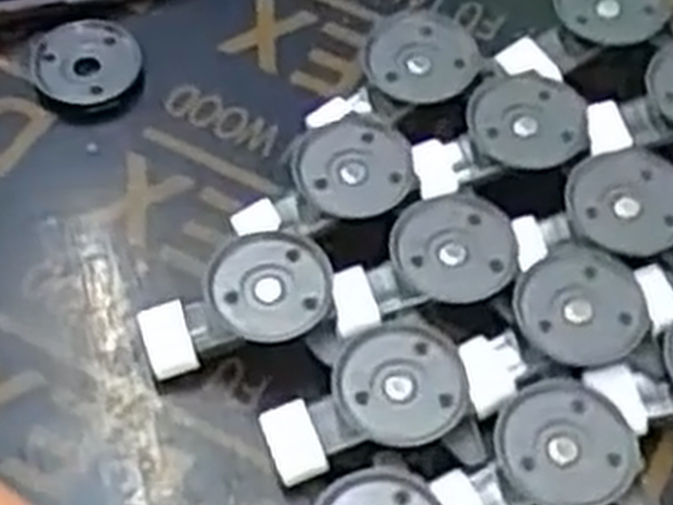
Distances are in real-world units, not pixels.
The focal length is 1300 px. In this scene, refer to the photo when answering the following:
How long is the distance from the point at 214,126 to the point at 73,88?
0.191 ft

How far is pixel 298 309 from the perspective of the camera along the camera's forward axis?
0.435 metres

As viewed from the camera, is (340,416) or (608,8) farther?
(608,8)

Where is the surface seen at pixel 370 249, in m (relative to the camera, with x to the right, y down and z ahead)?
(0.012, -0.001, 0.459)

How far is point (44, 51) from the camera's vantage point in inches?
20.26

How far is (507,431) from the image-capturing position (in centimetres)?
41.9

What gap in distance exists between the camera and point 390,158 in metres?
0.471

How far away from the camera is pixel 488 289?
17.51 inches

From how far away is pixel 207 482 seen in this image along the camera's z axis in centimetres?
42.8

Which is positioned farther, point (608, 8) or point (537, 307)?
point (608, 8)

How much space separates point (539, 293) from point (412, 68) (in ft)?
0.354

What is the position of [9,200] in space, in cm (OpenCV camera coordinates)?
(-12.4, -2.0, 48.5)

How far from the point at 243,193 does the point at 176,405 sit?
0.289 feet

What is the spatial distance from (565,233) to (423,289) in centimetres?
5.9

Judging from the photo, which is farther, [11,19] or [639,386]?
[11,19]

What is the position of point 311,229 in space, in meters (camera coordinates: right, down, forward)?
(-0.009, -0.008, 0.464)

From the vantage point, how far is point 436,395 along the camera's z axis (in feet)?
1.384

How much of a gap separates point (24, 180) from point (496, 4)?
0.211 metres

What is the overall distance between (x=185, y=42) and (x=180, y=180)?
0.229 feet

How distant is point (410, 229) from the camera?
17.90 inches

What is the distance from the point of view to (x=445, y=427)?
41.6 cm
